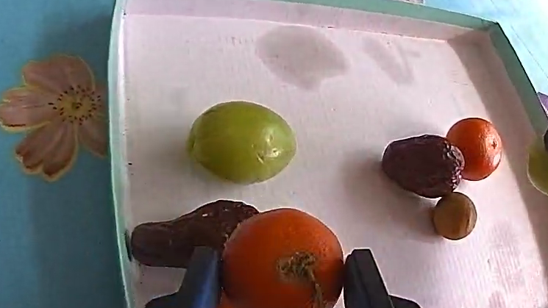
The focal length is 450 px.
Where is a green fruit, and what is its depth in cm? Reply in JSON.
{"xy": [242, 140], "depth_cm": 19.5}
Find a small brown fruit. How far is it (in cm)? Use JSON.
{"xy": [455, 216], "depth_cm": 23.5}
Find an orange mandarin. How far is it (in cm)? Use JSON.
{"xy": [282, 269], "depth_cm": 11.8}
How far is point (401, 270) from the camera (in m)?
0.230
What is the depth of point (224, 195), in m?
0.218
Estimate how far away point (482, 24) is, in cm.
33.7
